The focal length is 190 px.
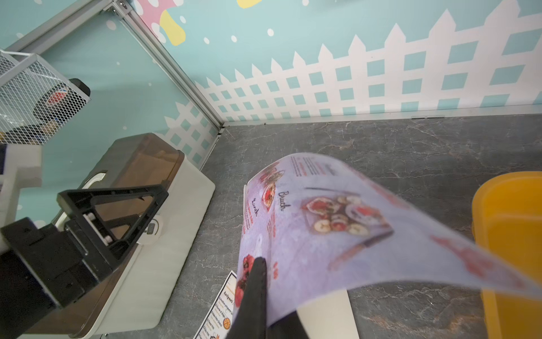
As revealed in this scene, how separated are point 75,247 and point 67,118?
0.29m

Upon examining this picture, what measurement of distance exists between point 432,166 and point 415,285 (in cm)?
17.9

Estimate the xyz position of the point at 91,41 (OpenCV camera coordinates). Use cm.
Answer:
(-40.6, -26.6, 43.9)

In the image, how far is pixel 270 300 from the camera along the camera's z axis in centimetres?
6.7

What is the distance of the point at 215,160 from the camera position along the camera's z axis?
1.982 feet

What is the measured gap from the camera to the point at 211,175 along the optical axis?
574 millimetres

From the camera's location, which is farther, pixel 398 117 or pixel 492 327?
pixel 398 117

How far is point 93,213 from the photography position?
14.8 centimetres

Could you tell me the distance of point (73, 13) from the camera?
0.39 metres

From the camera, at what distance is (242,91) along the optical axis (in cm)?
57.1

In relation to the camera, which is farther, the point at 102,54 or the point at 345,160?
the point at 102,54

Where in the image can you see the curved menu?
(322, 220)

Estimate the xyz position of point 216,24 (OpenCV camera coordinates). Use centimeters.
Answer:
(-11.4, -29.8, 43.2)

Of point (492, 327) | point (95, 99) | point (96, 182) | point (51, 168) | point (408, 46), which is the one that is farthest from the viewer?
point (95, 99)

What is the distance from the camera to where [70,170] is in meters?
0.42

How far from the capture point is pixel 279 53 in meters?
0.43

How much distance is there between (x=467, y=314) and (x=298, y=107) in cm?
46.6

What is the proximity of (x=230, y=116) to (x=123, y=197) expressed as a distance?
0.56m
